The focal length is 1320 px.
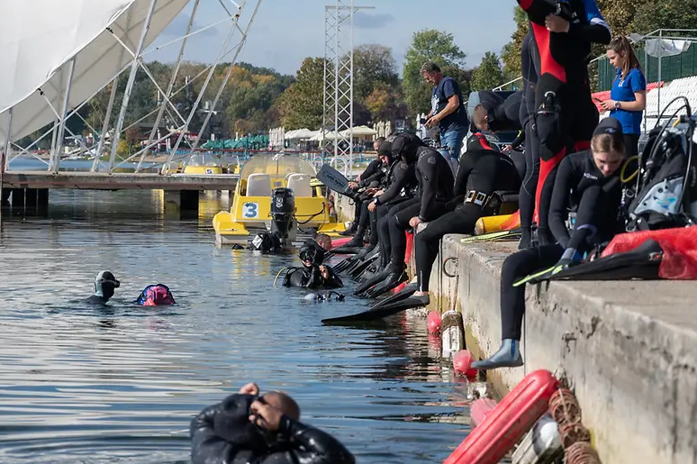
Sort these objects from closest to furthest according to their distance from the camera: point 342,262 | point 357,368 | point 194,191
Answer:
point 357,368
point 342,262
point 194,191

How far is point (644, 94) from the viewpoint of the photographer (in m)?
10.0

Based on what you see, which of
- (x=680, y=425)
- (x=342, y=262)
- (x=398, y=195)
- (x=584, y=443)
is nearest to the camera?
(x=680, y=425)

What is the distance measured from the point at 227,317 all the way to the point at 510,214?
140 inches

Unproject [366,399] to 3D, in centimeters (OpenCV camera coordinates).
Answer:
(13, 118, 933)

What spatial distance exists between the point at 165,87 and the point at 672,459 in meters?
48.7

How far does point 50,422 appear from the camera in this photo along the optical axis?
841 centimetres

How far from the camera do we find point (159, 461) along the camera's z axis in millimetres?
7287

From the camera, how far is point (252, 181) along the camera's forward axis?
28351mm

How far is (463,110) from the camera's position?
55.7 ft

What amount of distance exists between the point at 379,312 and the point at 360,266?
372 cm

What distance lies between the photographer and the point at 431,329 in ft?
40.3

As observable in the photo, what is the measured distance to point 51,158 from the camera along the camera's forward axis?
1678 inches

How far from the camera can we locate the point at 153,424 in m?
8.29

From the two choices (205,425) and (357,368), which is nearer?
(205,425)

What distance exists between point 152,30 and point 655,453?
41.4 metres

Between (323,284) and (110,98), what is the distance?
29.2 m

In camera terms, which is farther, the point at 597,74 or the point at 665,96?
the point at 597,74

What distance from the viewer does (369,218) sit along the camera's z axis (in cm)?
2068

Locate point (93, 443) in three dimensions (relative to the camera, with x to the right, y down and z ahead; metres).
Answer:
(-1.47, 1.22, 7.76)

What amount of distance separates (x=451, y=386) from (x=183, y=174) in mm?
34690

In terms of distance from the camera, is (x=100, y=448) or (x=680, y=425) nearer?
(x=680, y=425)

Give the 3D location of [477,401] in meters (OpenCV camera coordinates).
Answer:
(0.78, 1.02, 8.00)
